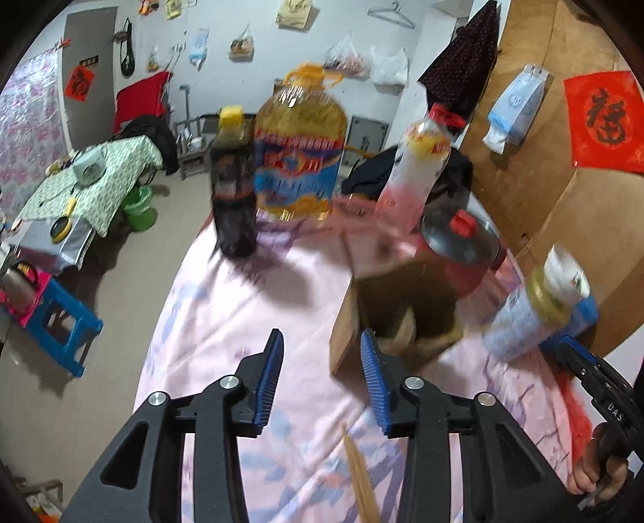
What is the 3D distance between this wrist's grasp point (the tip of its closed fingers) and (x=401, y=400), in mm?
63

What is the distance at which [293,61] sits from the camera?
157.1cm

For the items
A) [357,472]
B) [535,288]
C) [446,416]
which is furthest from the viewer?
[535,288]

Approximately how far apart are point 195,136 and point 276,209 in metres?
2.06

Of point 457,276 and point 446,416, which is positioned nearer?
point 446,416

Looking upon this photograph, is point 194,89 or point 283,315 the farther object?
point 194,89

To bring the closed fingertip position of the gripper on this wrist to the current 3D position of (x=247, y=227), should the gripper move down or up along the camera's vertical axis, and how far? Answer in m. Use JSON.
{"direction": "up", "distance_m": 0.113}

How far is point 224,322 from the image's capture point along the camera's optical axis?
0.36 meters

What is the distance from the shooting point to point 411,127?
0.39 metres

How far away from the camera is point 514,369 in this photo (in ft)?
1.24

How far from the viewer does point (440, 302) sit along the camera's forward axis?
0.29m

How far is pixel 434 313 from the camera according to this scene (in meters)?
0.30

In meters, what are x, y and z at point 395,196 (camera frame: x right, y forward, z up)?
(0.148, 0.482, 0.160)

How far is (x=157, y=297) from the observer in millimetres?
1121

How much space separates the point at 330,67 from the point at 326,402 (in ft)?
7.64

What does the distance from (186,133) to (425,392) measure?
92.29 inches

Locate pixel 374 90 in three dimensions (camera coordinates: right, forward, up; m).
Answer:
(0.465, 1.781, 1.678)

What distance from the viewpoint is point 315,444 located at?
270 mm

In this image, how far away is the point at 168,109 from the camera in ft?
5.69

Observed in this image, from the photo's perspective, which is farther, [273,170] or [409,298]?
[273,170]

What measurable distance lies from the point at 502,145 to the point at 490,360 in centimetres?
73.7

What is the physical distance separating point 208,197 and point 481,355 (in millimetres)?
1941

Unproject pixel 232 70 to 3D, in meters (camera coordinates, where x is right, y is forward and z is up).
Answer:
(-0.839, 1.577, 1.861)

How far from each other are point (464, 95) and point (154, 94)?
96.37 inches

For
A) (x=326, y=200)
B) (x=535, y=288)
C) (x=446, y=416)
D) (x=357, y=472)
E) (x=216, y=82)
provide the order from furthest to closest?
(x=216, y=82)
(x=326, y=200)
(x=535, y=288)
(x=357, y=472)
(x=446, y=416)

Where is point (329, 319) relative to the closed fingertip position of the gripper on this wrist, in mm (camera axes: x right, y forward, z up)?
(9, 269, -40)

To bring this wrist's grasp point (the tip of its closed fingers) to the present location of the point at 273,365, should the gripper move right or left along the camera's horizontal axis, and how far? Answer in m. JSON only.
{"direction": "left", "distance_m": 0.021}
